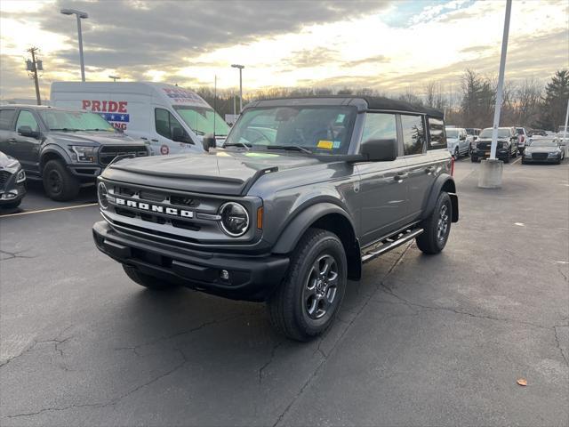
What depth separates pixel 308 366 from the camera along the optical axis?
9.95 feet

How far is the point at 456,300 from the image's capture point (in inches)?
169

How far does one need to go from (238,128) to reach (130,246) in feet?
6.75

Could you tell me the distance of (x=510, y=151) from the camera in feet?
74.2

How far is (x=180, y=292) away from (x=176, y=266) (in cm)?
162

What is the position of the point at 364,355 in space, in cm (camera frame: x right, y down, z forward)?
(62, 108, 320)

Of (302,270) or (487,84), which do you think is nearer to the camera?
(302,270)

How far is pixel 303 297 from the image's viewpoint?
3.13m

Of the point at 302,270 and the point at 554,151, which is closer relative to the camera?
the point at 302,270

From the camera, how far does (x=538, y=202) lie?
10.4 m

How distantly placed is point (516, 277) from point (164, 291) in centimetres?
405

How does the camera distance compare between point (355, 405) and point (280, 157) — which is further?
point (280, 157)

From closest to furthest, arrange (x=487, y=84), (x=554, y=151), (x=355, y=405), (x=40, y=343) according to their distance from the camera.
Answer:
(x=355, y=405) → (x=40, y=343) → (x=554, y=151) → (x=487, y=84)

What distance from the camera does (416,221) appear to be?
5273 millimetres

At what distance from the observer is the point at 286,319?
3.03 meters

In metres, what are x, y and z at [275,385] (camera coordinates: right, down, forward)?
(-0.06, 1.16, 2.81)

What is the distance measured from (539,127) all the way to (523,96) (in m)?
8.41

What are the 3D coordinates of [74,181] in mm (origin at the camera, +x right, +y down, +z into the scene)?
(-4491, -693, 8922)

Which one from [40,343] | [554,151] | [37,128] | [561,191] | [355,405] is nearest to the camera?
[355,405]

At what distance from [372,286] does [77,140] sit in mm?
7120

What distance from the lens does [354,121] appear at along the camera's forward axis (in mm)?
3914

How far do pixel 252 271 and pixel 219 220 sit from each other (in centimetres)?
41

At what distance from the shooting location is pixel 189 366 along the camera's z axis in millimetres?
3029
